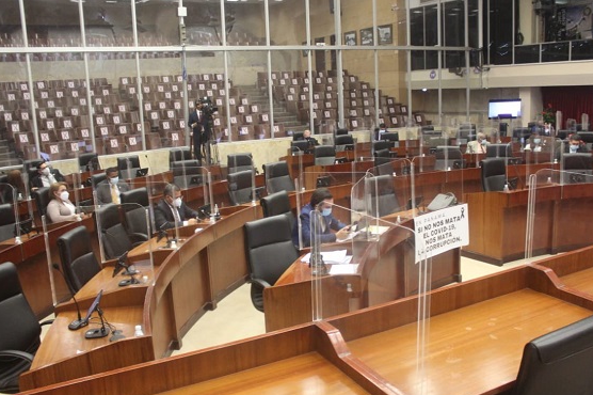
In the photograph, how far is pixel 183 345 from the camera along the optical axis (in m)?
4.32

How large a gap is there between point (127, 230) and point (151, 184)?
1.10 metres

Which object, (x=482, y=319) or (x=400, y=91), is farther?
(x=400, y=91)

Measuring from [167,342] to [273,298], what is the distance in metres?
1.04

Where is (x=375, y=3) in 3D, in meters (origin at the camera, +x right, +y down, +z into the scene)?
(1.89, -4.60, 13.13)

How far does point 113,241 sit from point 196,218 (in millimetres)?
841

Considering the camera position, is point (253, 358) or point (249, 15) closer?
point (253, 358)

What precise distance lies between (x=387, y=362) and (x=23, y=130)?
9.22 m

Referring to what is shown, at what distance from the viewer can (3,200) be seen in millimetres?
7113

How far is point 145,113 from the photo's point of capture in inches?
425

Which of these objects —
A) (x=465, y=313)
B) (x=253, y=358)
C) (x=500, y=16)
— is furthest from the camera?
(x=500, y=16)

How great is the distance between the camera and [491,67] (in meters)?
14.8

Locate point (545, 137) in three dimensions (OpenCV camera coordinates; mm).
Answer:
(4246, -1027, 9397)

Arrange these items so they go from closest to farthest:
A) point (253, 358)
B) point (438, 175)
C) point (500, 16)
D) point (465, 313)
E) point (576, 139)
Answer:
point (253, 358) → point (465, 313) → point (438, 175) → point (576, 139) → point (500, 16)

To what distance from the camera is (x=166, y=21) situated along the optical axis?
1075cm

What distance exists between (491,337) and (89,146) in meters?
9.08

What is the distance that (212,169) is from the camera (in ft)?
26.3

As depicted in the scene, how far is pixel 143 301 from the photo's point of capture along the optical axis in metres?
3.47

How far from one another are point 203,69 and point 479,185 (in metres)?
6.09

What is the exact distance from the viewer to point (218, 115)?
11.3 m

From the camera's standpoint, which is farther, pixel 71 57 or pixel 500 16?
pixel 500 16

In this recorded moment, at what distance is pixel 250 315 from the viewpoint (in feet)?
15.9

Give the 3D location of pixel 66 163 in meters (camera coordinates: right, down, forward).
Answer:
(-3.99, -0.59, 9.75)
